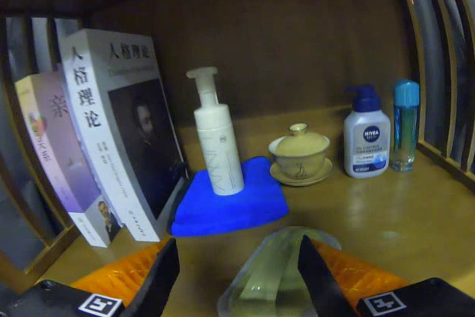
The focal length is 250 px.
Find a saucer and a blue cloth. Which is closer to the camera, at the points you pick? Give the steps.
Saucer: at (307, 181), depth: about 31.4 cm
Blue cloth: at (229, 208), depth: about 27.2 cm
Depths: 27.2 < 31.4
Answer: blue cloth
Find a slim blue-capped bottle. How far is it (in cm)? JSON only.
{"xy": [405, 122], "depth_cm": 28.4}
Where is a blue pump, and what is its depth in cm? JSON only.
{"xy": [366, 135], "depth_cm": 28.9}
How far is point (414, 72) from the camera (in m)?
0.317
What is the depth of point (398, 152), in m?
0.307
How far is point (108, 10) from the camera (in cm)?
32.4
